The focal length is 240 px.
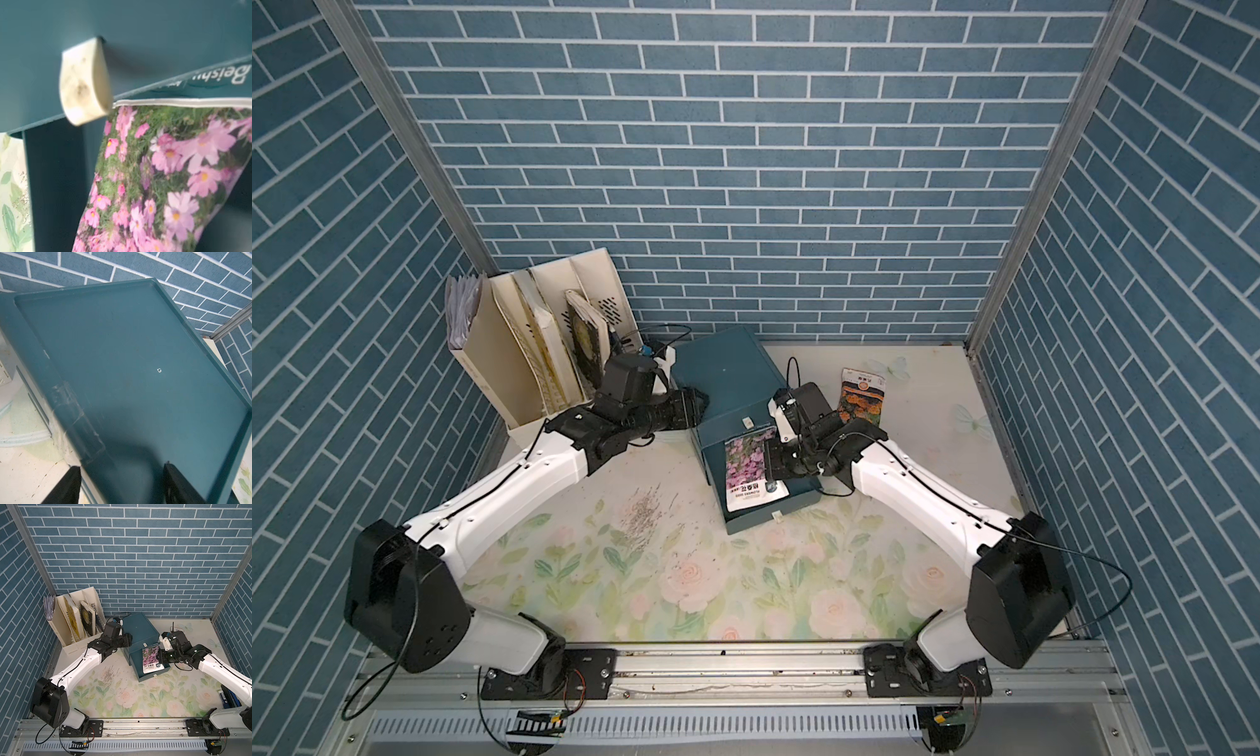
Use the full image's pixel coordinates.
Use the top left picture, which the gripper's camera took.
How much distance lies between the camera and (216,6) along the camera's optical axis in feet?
0.203

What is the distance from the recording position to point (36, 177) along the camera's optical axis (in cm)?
16.5

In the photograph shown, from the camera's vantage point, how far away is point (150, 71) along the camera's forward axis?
93mm

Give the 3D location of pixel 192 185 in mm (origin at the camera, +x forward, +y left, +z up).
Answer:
(84, -25, -21)

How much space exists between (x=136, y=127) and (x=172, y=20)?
5.8 centimetres

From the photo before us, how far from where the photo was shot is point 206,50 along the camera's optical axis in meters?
0.080

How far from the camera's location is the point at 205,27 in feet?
0.226

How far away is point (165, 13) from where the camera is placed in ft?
0.212

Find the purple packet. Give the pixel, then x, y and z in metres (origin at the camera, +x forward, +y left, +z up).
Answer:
(166, 193), at (0.092, -0.016, -0.025)

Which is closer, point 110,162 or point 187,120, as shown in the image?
point 187,120

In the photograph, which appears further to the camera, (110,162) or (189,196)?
(110,162)

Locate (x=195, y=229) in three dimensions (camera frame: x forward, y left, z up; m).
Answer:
(0.079, -0.025, -0.034)

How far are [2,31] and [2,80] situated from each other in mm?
27

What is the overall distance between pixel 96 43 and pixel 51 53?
1.6 cm

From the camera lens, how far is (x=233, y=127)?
8.2cm

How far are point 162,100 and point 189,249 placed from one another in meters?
0.061

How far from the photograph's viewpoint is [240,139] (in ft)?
0.260

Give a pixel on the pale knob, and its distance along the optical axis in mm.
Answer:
[85,81], 71 mm
